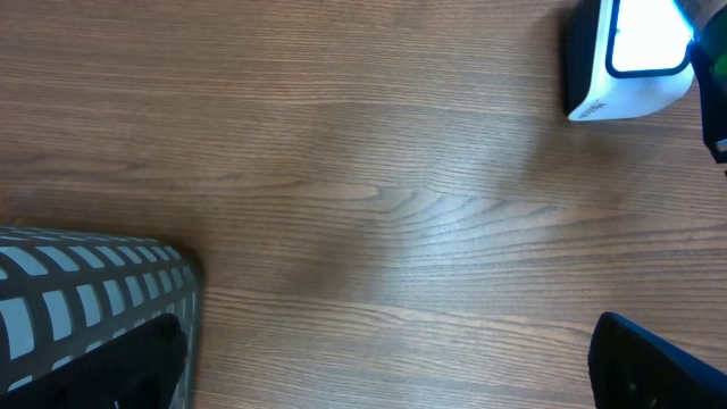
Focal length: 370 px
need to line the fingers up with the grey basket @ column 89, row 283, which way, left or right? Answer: Left.
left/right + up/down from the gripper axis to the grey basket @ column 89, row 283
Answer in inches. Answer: Left 6.1 in, down 2.3 in.
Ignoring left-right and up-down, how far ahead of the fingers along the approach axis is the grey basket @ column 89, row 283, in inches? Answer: Approximately 3.7 in.
